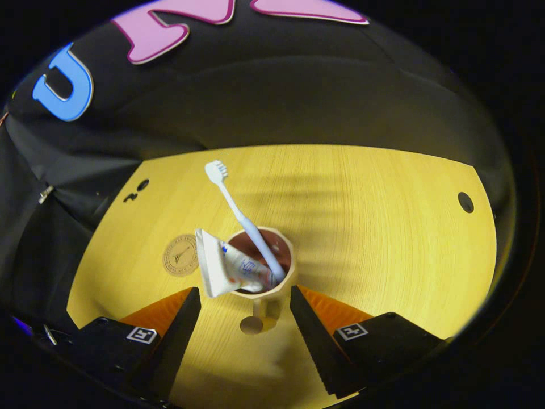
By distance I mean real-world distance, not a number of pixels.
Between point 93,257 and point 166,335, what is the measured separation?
54.8cm

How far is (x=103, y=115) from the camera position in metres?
0.245

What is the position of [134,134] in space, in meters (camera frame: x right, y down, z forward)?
(-0.353, -0.219, 0.348)

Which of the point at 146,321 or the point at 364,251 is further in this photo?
the point at 364,251

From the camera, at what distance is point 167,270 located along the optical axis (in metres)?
0.271

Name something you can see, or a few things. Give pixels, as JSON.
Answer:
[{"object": "toothpaste tube", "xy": [231, 267]}, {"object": "cup", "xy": [286, 262]}]

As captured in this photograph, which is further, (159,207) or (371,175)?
(159,207)

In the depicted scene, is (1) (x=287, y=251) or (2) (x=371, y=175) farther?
(2) (x=371, y=175)

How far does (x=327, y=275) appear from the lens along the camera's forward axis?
22.4 cm

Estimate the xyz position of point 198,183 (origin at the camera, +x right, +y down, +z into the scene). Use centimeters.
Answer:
(-17.1, -5.8, 39.9)

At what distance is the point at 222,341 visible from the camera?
0.183 meters

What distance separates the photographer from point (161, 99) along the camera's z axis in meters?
0.245

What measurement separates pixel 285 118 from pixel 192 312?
1.131ft

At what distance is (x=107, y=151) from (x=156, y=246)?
0.446m

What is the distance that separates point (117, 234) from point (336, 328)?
536mm

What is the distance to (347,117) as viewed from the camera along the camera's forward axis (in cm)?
26.9

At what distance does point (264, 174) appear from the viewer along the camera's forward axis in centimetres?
36.6

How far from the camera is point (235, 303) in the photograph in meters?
0.222
